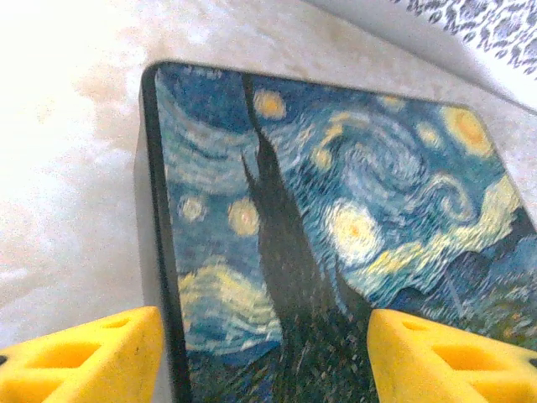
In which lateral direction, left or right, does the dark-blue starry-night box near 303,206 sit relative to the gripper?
Right
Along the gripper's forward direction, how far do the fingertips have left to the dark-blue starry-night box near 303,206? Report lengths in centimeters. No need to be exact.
About 6 centimetres
